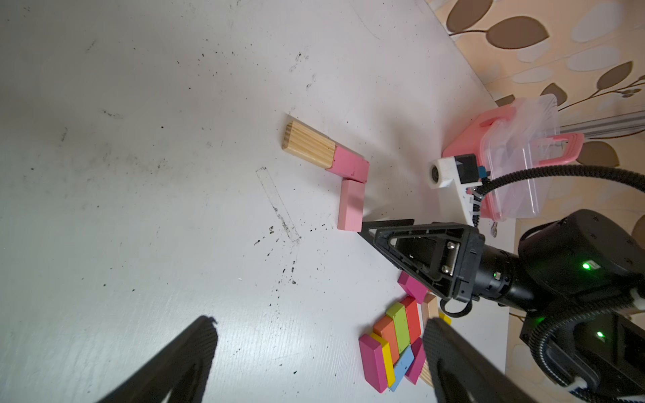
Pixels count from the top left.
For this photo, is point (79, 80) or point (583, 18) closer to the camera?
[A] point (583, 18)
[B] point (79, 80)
B
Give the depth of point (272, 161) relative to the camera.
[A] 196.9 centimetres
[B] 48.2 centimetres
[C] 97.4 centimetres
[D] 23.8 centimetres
D
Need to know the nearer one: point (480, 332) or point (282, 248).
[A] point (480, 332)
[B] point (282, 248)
B
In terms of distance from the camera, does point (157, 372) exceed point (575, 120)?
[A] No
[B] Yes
A
